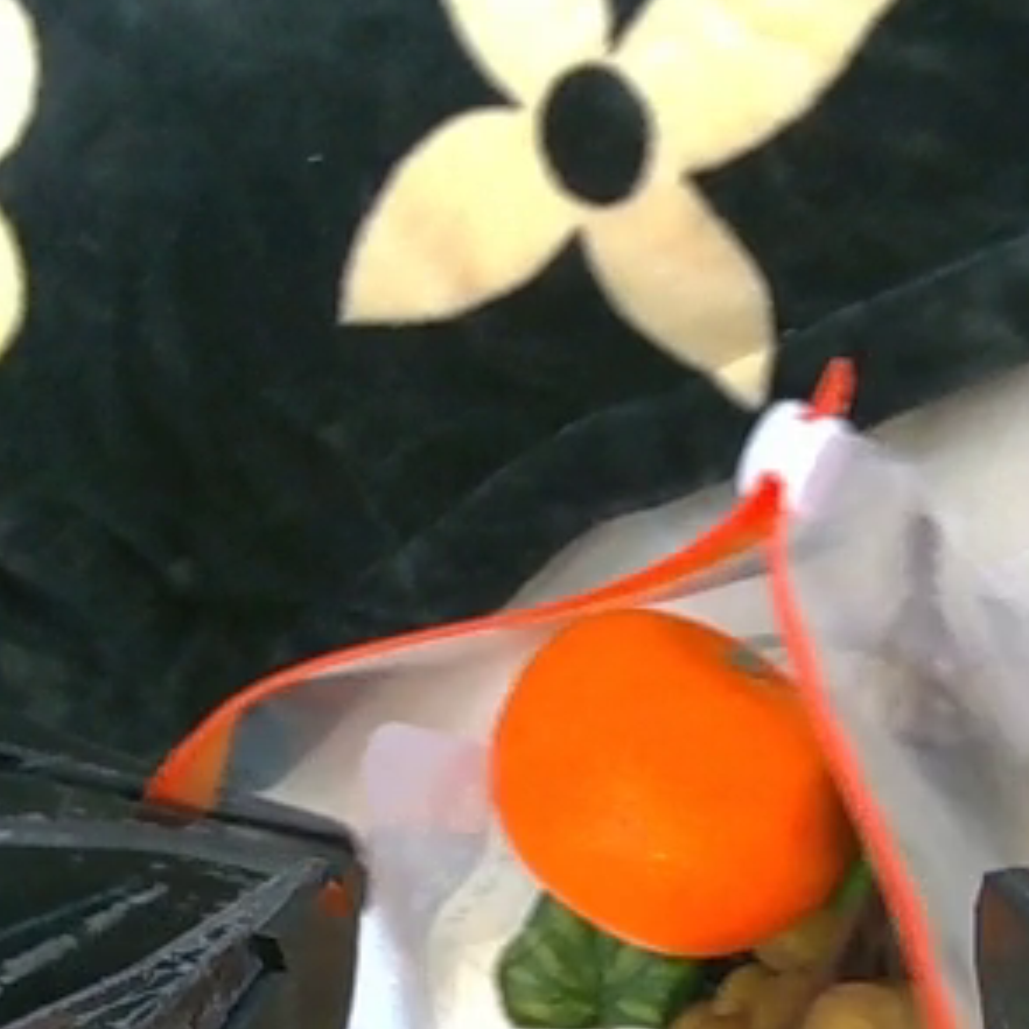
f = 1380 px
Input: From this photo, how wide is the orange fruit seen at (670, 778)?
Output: approximately 7.5 cm
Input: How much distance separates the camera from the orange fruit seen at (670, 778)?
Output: approximately 25.5 cm
